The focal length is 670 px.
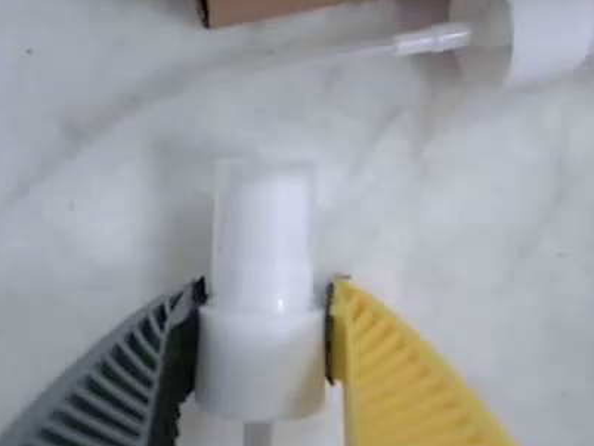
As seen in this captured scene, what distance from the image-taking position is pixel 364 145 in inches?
5.64

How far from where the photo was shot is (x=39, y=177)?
0.433 ft

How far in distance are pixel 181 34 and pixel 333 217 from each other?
0.050 meters

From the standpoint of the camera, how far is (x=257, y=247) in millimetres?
118

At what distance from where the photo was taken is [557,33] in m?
0.132

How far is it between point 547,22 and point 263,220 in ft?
0.223

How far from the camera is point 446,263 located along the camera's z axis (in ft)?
0.470

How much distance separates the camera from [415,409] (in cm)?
9.9

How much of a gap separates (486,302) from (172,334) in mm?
69

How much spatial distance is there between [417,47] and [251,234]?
0.054 m

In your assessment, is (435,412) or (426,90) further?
(426,90)

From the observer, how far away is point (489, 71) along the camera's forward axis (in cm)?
13.8

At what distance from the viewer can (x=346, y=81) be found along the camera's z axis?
144mm

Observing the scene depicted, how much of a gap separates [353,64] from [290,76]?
0.047 feet

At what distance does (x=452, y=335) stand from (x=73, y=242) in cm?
8.0

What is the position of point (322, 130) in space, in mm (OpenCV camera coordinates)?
(6, -20, 143)

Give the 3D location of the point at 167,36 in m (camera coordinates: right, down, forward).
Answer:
(-0.027, -0.039, 0.138)

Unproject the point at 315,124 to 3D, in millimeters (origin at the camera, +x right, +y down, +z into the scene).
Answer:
(4, -21, 142)

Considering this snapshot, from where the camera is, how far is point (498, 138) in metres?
0.148

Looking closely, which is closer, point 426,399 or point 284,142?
point 426,399

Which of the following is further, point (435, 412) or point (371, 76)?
point (371, 76)
